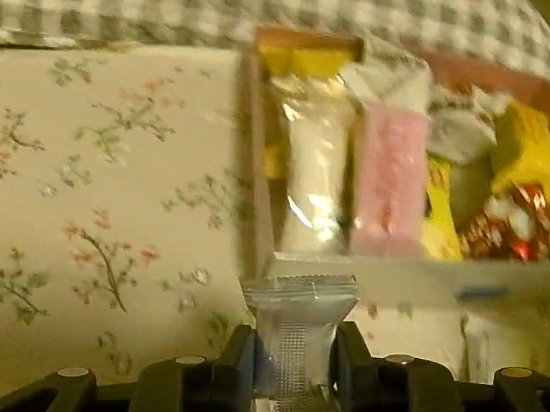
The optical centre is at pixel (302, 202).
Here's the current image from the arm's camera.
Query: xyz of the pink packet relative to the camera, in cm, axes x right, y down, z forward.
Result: (4.9, -3.8, 28.3)
